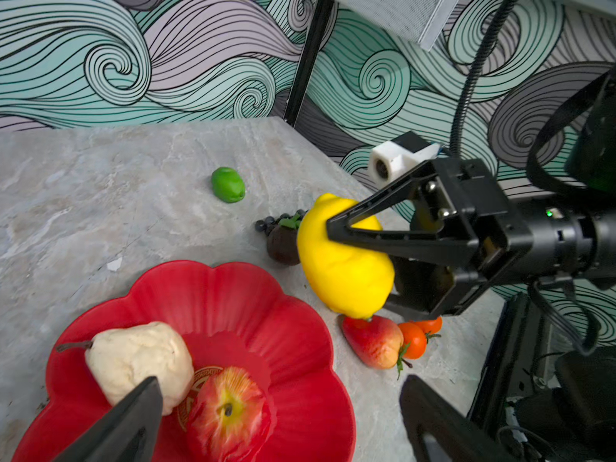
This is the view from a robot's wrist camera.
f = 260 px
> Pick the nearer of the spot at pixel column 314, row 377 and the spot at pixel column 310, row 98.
the spot at pixel column 314, row 377
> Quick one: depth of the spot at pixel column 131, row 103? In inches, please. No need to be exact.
20 inches
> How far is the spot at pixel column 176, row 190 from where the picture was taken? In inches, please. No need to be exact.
16 inches
